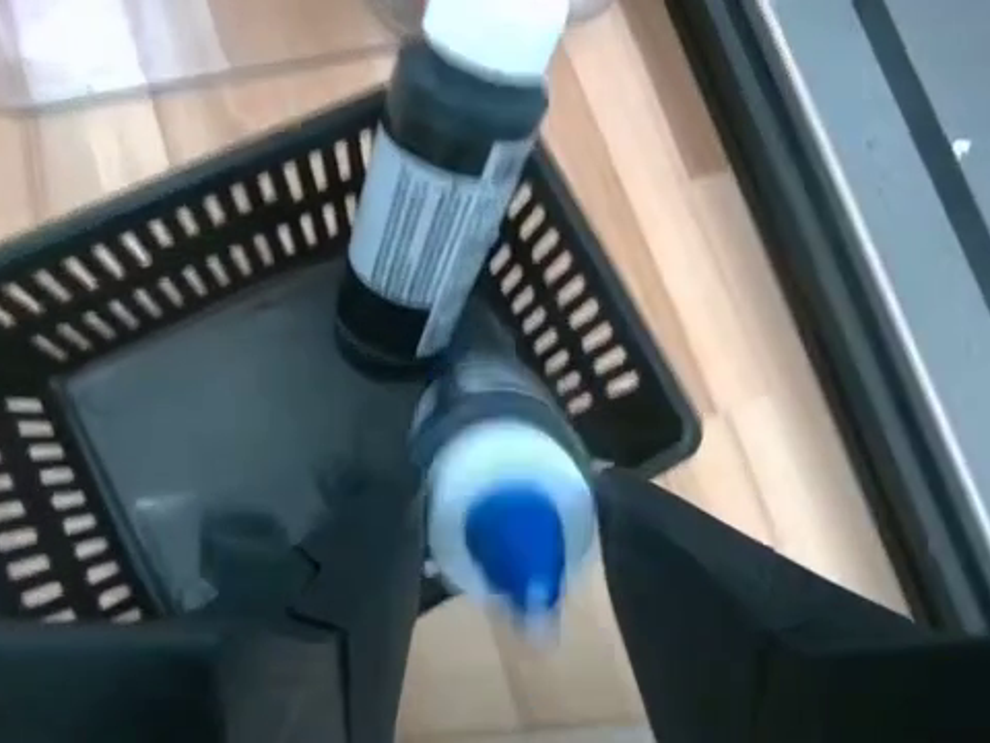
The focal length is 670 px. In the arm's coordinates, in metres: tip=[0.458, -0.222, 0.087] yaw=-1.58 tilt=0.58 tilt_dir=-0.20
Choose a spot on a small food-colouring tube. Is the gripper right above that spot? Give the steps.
Small food-colouring tube: pixel (504, 506)
Spot straight below the gripper: (525, 488)
Offset right in the picture: about -0.006 m
Offset up in the picture: about -0.004 m
Picture right, in the arm's axes = (cos(yaw), sin(yaw)) = (cos(-1.58), sin(-1.58)) = (-0.009, -1.000)
Picture up, in the arm's axes = (-sin(yaw), cos(yaw)) = (1.000, -0.009)
Move = offset right * picture right + offset up * picture up = -0.006 * (-0.009, -1.000) + (-0.004) * (1.000, -0.009) = (-0.004, 0.006) m
Target = tip + move = (0.458, -0.222) + (-0.004, 0.006) = (0.454, -0.216) m
Length of the move = sqrt((-0.004)^2 + 0.006^2) = 0.007 m
Lined up (within 0.02 m)? 0.007 < 0.02, so yes
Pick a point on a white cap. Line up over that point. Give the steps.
White cap: pixel (498, 34)
Spot straight below the gripper: (525, 488)
Offset right in the picture: about -0.004 m
Offset up in the picture: about 0.084 m
Picture right, in the arm's axes = (cos(yaw), sin(yaw)) = (cos(-1.58), sin(-1.58)) = (-0.009, -1.000)
Picture up, in the arm's axes = (-sin(yaw), cos(yaw)) = (1.000, -0.009)
Move = offset right * picture right + offset up * picture up = -0.004 * (-0.009, -1.000) + 0.084 * (1.000, -0.009) = (0.084, 0.003) m
Target = tip + move = (0.458, -0.222) + (0.084, 0.003) = (0.542, -0.219) m
Length of the move = sqrt(0.084^2 + 0.003^2) = 0.084 m
Lined up already (within 0.02 m)? 0.084 >= 0.02, so no
